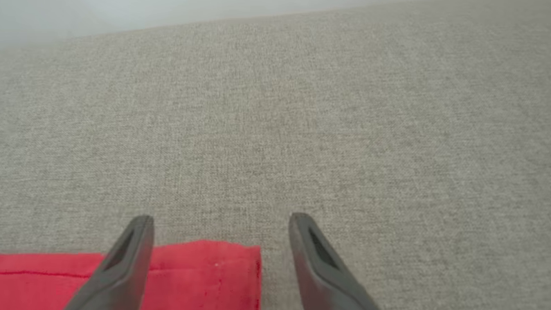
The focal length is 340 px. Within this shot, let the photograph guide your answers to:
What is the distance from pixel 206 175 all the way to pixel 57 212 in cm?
6.7

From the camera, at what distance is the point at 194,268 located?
112 mm

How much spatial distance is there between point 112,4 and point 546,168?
40.7cm

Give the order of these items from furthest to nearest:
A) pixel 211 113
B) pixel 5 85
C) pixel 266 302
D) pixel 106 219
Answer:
pixel 5 85 > pixel 211 113 > pixel 106 219 > pixel 266 302

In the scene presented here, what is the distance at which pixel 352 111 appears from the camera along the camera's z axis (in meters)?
0.177

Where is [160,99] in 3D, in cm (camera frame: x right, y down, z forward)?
(-6.3, -3.1, 18.6)

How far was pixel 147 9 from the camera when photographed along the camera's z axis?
387 mm

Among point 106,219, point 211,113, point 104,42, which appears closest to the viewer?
point 106,219

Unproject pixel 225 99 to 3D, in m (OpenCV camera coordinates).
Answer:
(-0.027, -0.029, 0.184)

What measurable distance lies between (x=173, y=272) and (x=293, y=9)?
0.359 metres

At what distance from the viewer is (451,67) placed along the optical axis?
0.204 m

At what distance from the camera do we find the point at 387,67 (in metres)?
0.203

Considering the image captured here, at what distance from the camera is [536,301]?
0.375 feet

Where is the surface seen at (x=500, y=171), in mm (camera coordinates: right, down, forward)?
(94, 8, 152)

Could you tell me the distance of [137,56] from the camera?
0.722 ft

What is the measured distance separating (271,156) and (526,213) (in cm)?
10.3

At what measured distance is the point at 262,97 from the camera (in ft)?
0.606

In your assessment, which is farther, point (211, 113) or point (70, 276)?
point (211, 113)

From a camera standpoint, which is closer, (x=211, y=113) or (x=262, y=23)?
(x=211, y=113)

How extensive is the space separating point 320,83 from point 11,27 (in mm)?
394

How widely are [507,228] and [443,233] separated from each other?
0.025 m

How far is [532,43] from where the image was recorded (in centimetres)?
22.4

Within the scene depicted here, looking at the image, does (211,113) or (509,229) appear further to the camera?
(211,113)
